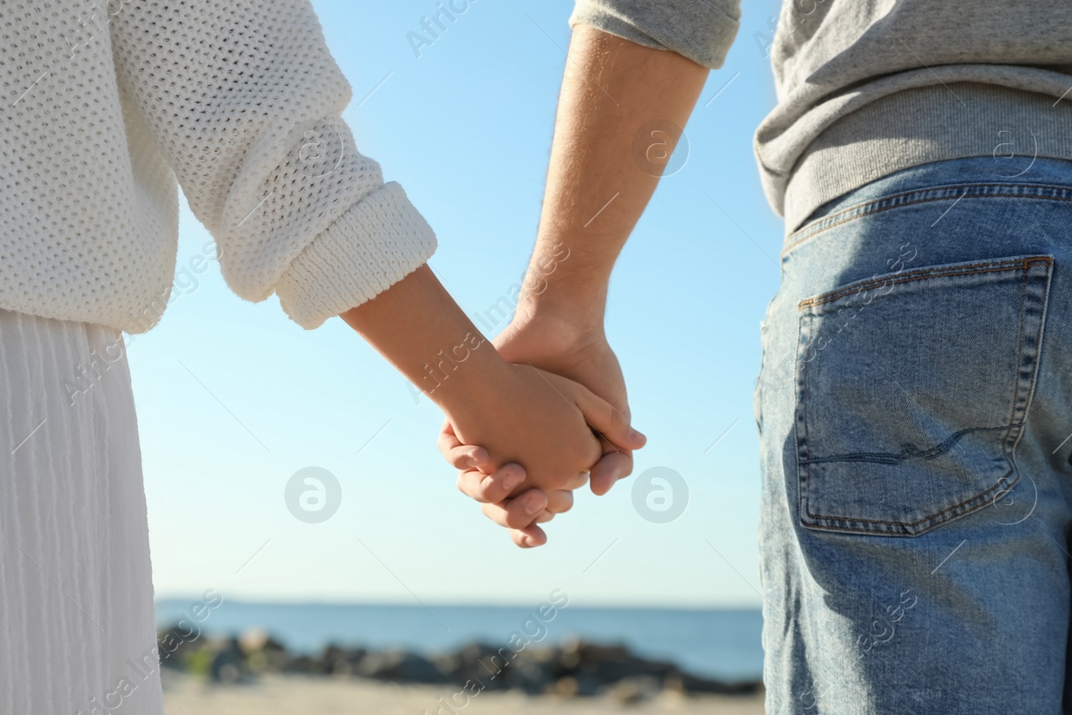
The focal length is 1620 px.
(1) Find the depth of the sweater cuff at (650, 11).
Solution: 118.6 cm.
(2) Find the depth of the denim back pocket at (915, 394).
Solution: 97.8 cm.
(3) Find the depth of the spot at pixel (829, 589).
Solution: 98.8 cm.
